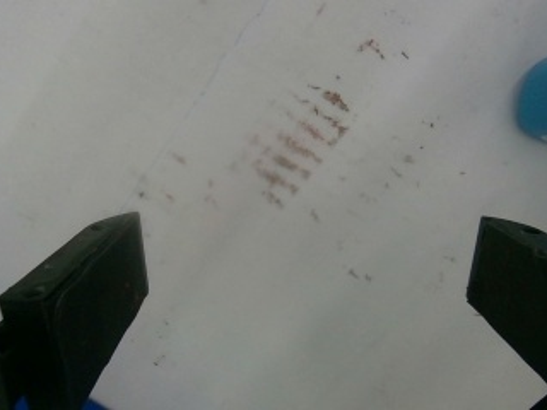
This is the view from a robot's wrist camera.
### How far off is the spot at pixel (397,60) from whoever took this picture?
21.1 cm

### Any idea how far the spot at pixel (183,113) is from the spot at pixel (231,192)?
5.3 cm

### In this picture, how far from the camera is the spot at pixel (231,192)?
22.4 cm

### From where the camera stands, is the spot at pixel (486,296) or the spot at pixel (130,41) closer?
the spot at pixel (486,296)

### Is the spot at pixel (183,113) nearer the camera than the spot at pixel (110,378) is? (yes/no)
yes

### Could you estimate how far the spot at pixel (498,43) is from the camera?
21.2 cm

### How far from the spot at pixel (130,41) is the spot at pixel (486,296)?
20.4 cm

